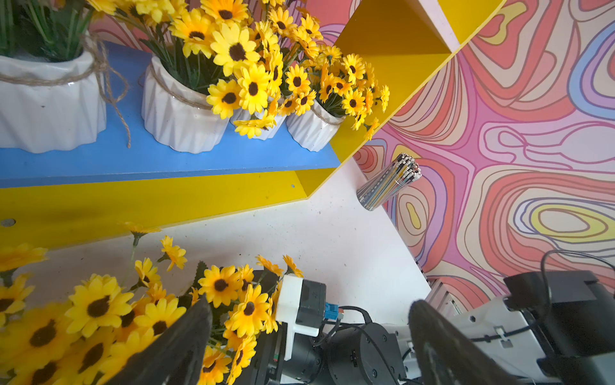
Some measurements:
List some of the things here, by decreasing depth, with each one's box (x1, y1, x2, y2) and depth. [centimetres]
1. pencil holder with pencils: [357, 153, 422, 211]; 59.5 cm
2. white ceramic flower pot: [287, 101, 345, 152]; 38.7 cm
3. yellow artificial sunflower: [285, 64, 310, 95]; 28.7 cm
4. yellow artificial sunflower: [295, 90, 316, 116]; 28.7 cm
5. yellow artificial sunflower: [268, 7, 296, 37]; 26.1 cm
6. white ceramic flower pot: [142, 56, 229, 153]; 23.0 cm
7. yellow artificial sunflower: [161, 236, 187, 272]; 22.7 cm
8. yellow artificial sunflower: [135, 258, 160, 288]; 20.9 cm
9. yellow artificial sunflower: [238, 64, 270, 115]; 19.4 cm
10. yellow artificial sunflower: [211, 23, 260, 76]; 18.3 cm
11. yellow artificial sunflower: [169, 9, 214, 58]; 17.7 cm
12. yellow artificial sunflower: [65, 276, 134, 338]; 15.0 cm
13. yellow artificial sunflower: [98, 328, 154, 384]; 14.7 cm

